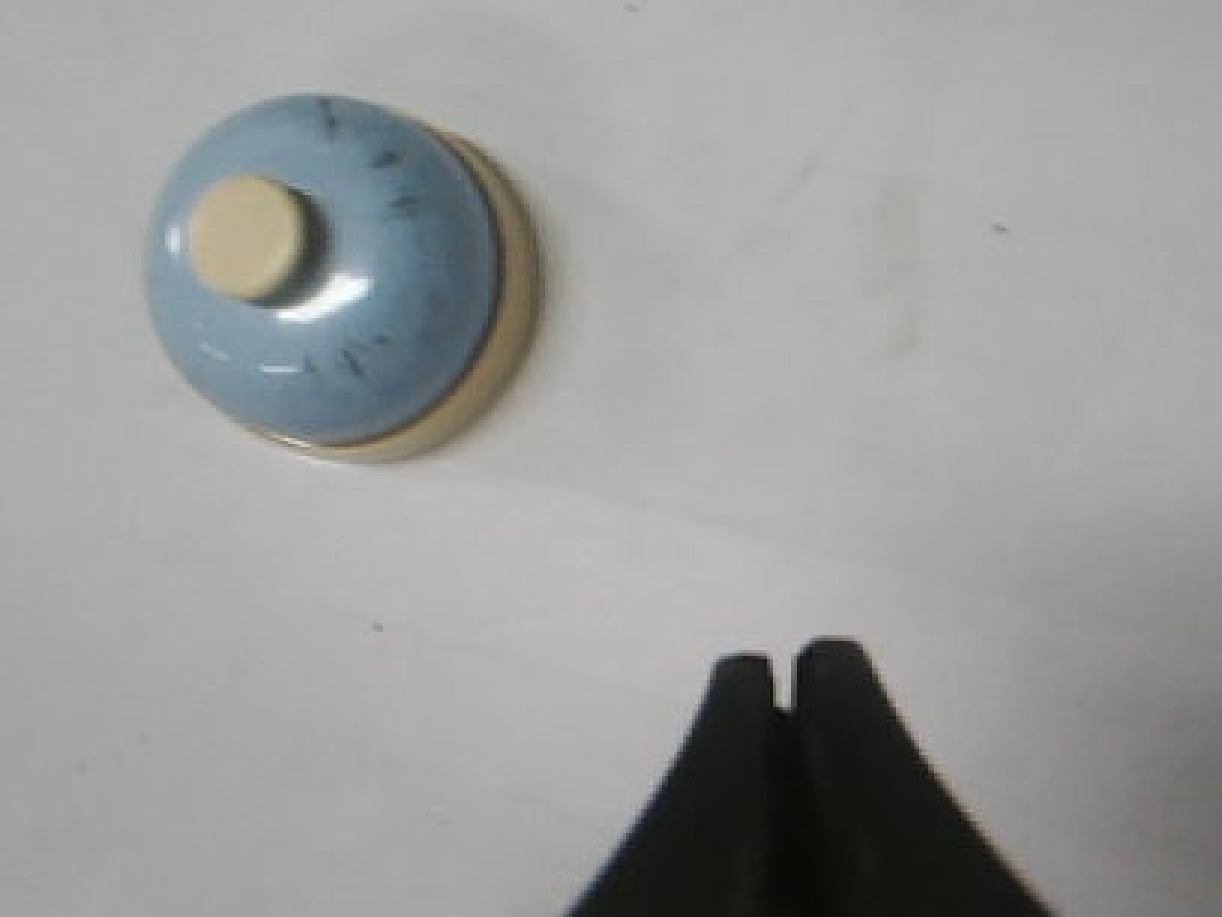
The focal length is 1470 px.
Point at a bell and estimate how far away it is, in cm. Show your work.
Position in the image: (324, 268)
Opposite edges: (153, 206), (528, 351)
Size in the image = sqrt((528 - 153)^2 + (351 - 206)^2) = 402 px
Real size ≈ 6.6 cm
Distance = focal length * real size / size in the image = 1470 * 6.6 / 402 = 24.1 cm
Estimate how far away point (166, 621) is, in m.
0.268
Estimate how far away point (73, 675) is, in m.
0.269
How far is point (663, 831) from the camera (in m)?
0.085
